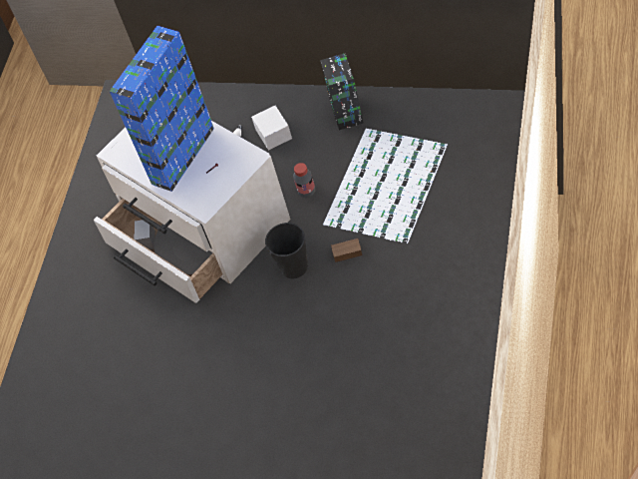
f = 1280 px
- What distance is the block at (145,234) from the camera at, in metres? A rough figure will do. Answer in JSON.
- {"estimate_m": 3.0}
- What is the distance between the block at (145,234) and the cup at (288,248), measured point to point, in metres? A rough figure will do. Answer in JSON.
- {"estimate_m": 0.3}
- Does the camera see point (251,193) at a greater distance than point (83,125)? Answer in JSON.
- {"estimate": false}
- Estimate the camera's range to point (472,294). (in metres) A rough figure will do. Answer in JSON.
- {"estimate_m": 2.8}
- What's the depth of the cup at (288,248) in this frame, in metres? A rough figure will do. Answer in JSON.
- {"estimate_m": 2.9}
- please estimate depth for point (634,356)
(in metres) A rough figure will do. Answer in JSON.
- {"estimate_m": 3.5}
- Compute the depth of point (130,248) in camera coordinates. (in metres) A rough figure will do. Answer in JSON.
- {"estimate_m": 2.9}
